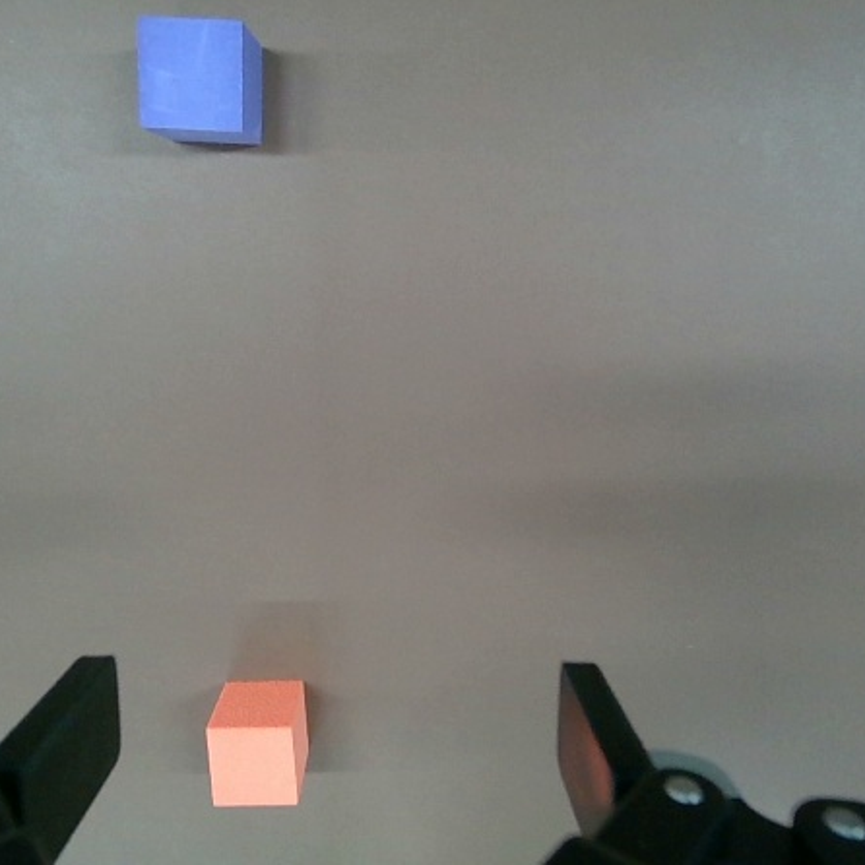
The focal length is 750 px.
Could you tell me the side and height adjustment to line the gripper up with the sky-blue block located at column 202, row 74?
Shift it 3.7 inches to the left and 8.4 inches up.
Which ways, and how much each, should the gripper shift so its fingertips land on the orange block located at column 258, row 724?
Should be 3.2 inches to the left, 8.1 inches down and 13.3 inches forward.
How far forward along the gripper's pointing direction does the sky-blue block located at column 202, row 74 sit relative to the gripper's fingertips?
I'd say 11.1 inches.
